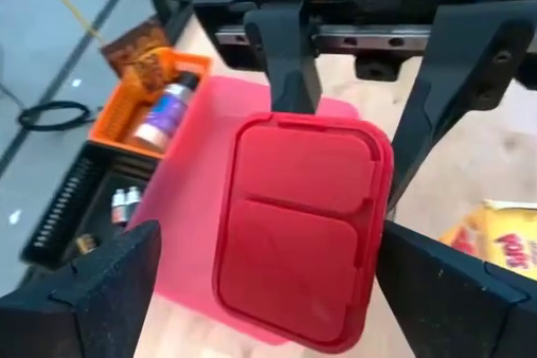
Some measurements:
Operator: State whether the red container near (309, 167) lies to the right or left of the purple-labelled jar as seen in the image.
A) right
B) left
Robot: A
Operator: The red container near (309, 167) stays put while the orange basket near (122, 115) is moved to it. Is that move closer to the camera or farther from the camera?
A) closer
B) farther
Robot: A
Operator: With the red container near (309, 167) as the goal, is the required motion of the orange basket near (122, 115) to the left or to the right in the image?
A) left
B) right
Robot: B
Operator: Quick check: is the red container near (309, 167) too wide for fingers that open to 10 centimetres?
A) No
B) Yes
Robot: A
Operator: What is the depth of the red container near (309, 167) relative to the purple-labelled jar, as seen from the camera: closer or farther?
A) closer
B) farther
Robot: A
